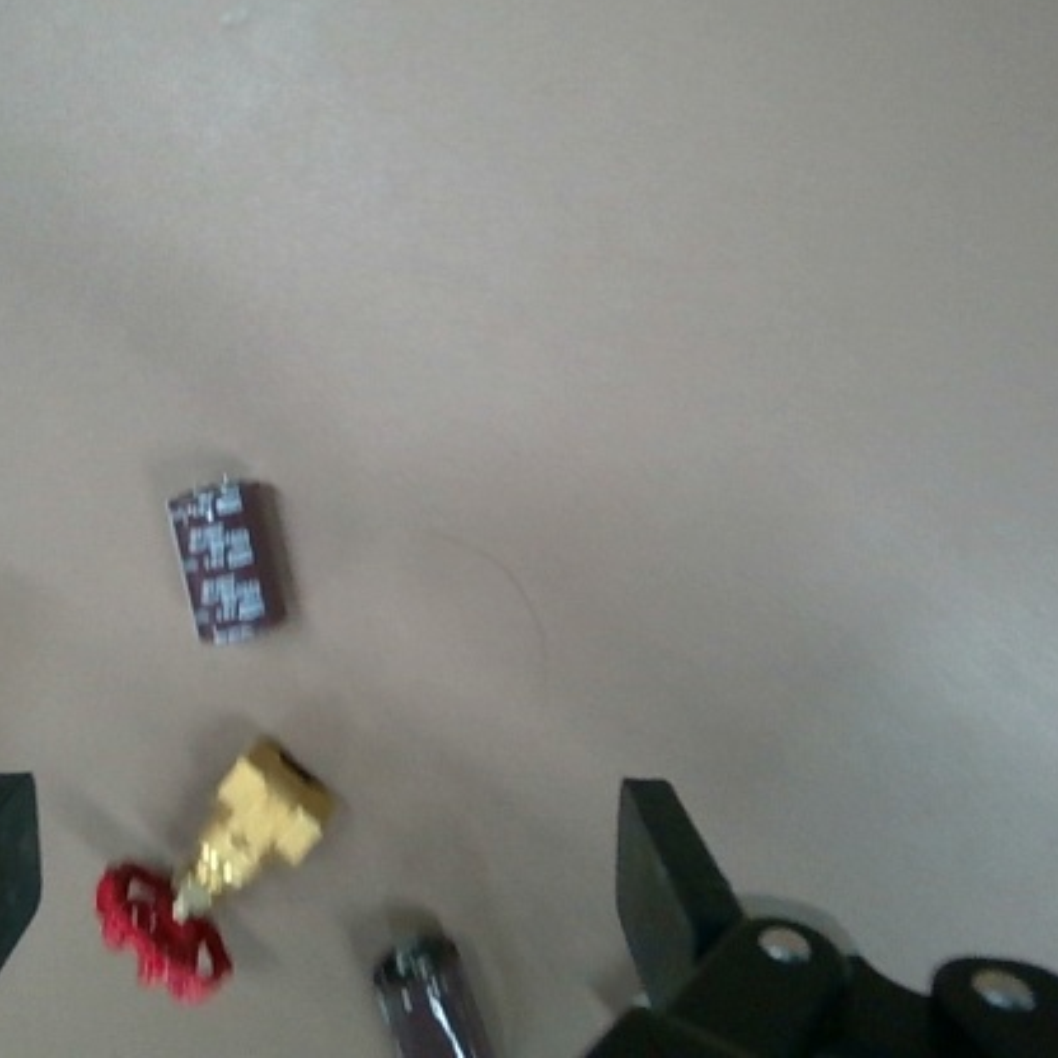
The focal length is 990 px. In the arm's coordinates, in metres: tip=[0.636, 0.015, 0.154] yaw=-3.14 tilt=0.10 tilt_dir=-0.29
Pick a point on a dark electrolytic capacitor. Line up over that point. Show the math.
Dark electrolytic capacitor: at (428, 1008)
Spot straight below the gripper: (406, 619)
Gap right in the picture ~ 0.007 m
Gap up in the picture ~ -0.120 m
Picture right, in the arm's axes = (cos(yaw), sin(yaw)) = (cos(-3.14), sin(-3.14)) = (-1.000, -0.002)
Picture up, in the arm's axes = (-sin(yaw), cos(yaw)) = (0.002, -1.000)
Move = gap right * picture right + gap up * picture up = 0.007 * (-1.000, -0.002) + (-0.120) * (0.002, -1.000) = (-0.007, 0.120) m
Goal = tip + move = (0.636, 0.015) + (-0.007, 0.120) = (0.629, 0.135) m
Length of the move = sqrt((-0.007)**2 + 0.120**2) = 0.120 m
Lined up to begin with (within 0.02 m)? 0.120 >= 0.02, so no
